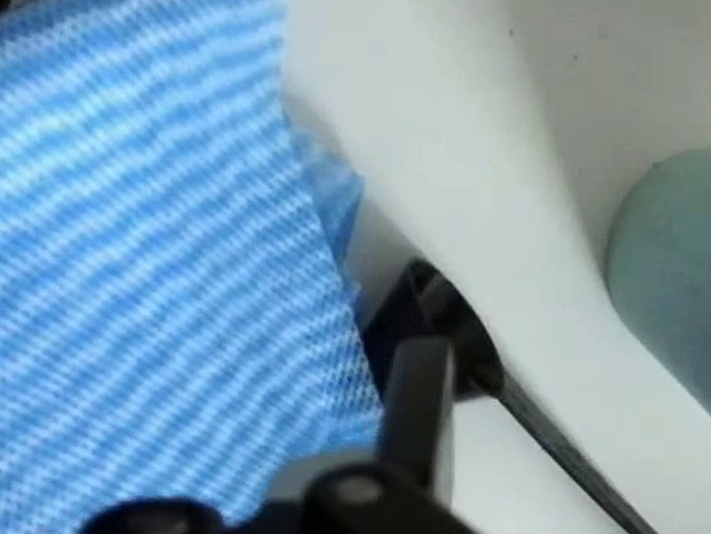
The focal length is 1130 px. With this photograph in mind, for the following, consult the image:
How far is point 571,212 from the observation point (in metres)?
0.268

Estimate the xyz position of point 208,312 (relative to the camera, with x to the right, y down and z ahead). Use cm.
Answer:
(-2.7, 0.9, 21.9)

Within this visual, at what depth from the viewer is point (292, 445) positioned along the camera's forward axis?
0.789 feet

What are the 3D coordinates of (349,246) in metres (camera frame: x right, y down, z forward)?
(-0.001, -0.005, 0.258)

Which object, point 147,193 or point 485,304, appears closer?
point 147,193

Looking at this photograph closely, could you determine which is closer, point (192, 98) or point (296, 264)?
point (192, 98)

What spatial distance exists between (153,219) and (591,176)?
11.0 cm

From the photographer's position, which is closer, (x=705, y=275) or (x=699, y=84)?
(x=705, y=275)

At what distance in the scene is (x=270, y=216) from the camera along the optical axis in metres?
0.228

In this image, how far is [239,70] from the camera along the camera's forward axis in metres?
0.209

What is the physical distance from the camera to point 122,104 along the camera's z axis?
195 mm

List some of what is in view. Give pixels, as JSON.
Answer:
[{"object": "black scoop", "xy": [474, 352]}]

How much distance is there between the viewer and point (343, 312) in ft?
0.801

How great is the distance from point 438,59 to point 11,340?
4.42 inches

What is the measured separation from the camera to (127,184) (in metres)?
0.200

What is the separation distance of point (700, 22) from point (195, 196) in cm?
13.1

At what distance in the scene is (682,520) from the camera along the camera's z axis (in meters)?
0.297

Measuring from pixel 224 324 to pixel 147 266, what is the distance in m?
0.023
